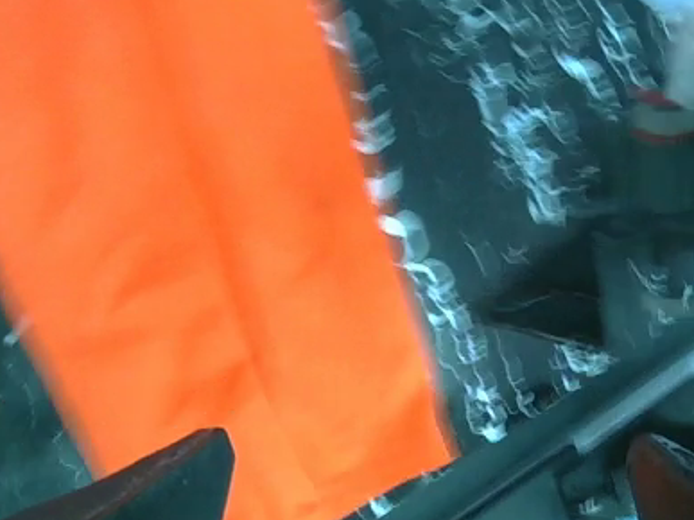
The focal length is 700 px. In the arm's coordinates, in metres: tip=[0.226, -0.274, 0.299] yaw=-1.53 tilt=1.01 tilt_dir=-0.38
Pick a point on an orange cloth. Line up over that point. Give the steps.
Orange cloth: pixel (126, 92)
Spot straight below the gripper: (149, 400)
Offset right in the image ≈ -0.017 m
Offset up in the image ≈ 0.167 m
Image right, in the arm's axes = (cos(yaw), sin(yaw)) = (cos(-1.53), sin(-1.53)) = (0.041, -0.999)
Image up, in the arm's axes = (-sin(yaw), cos(yaw)) = (0.999, 0.041)
Move = offset right × image right + offset up × image up = -0.017 × (0.041, -0.999) + 0.167 × (0.999, 0.041) = (0.166, 0.024) m
Target = tip + move = (0.226, -0.274) + (0.166, 0.024) = (0.392, -0.250) m
Distance to move = √(0.166² + 0.024²) = 0.168 m
Already lined up (within 0.02 m)? 0.168 ≥ 0.02, so no
